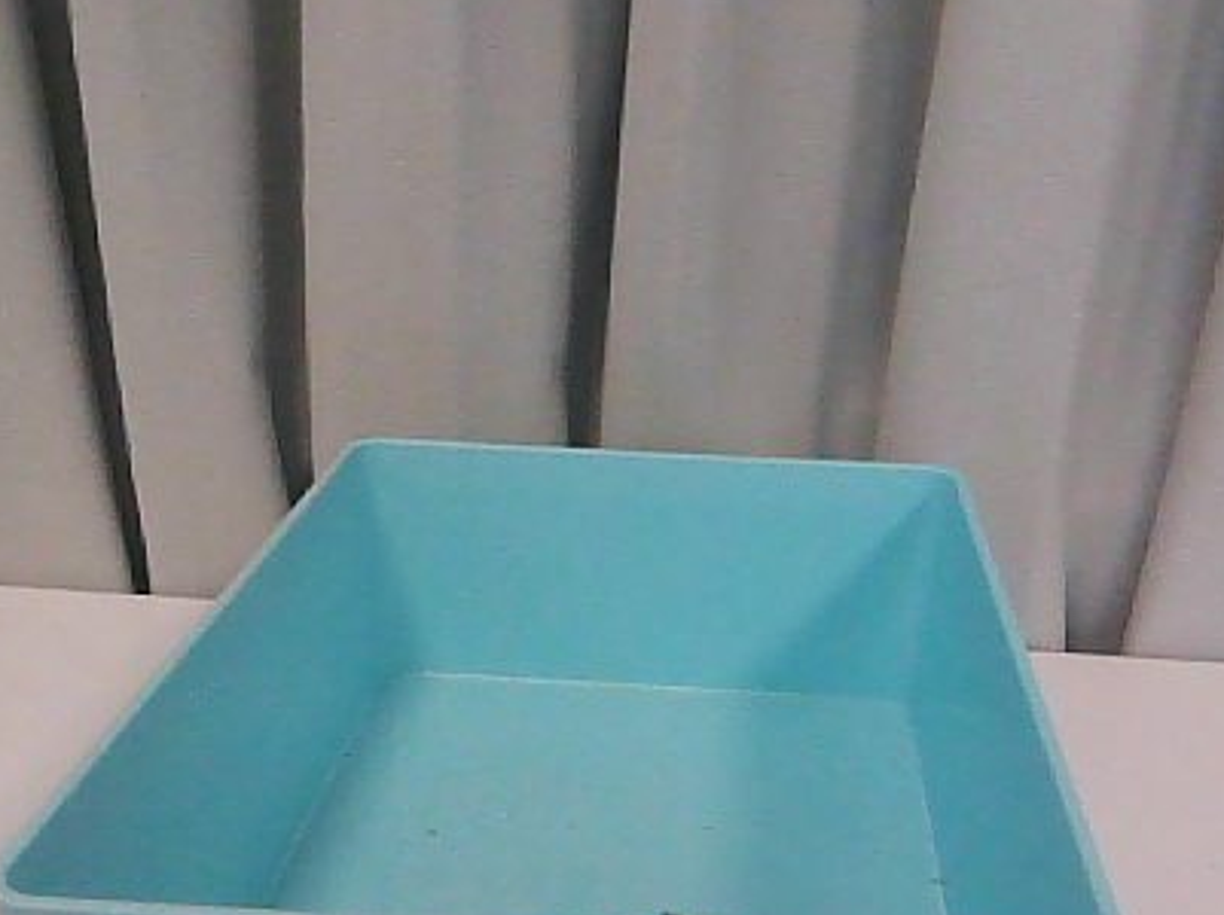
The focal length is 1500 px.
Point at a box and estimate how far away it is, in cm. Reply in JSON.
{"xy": [520, 693], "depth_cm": 61.8}
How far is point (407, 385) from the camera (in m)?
0.634
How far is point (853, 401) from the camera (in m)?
0.648
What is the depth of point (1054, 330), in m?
0.592
